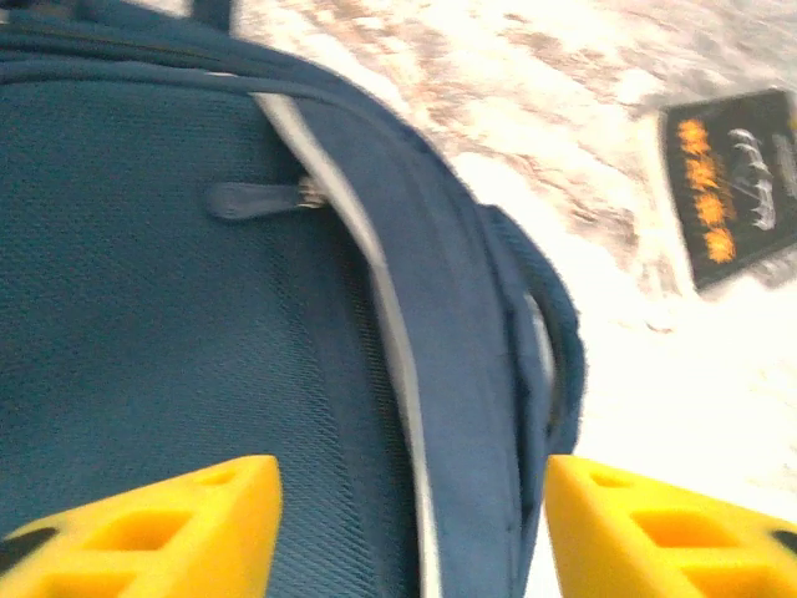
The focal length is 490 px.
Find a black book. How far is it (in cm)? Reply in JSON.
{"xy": [735, 187], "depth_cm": 42.6}
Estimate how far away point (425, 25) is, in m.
0.313
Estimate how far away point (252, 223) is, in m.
0.166
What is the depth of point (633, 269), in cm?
37.7
